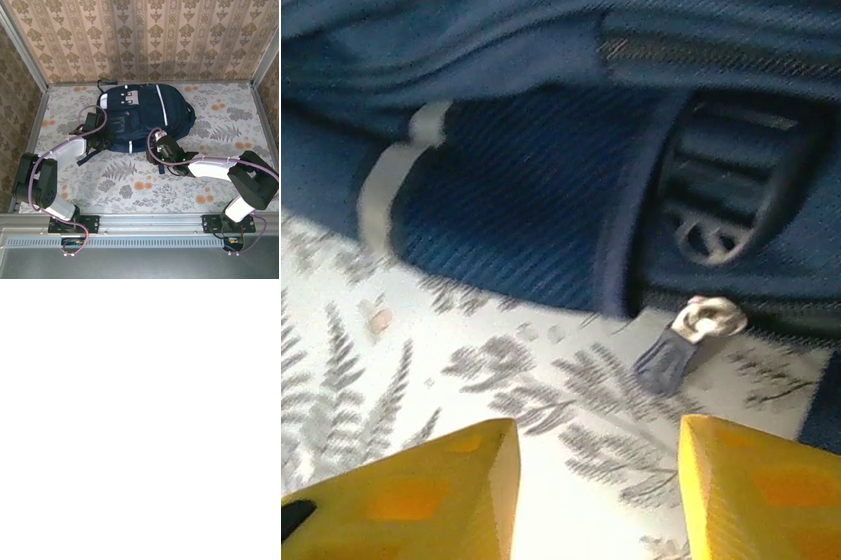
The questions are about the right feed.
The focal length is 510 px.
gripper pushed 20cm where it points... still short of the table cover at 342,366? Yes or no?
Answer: No.
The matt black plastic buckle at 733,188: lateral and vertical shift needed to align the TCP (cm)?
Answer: Right 2.9cm / up 3.7cm.
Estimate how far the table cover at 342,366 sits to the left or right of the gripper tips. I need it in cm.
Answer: Left 9.4cm.
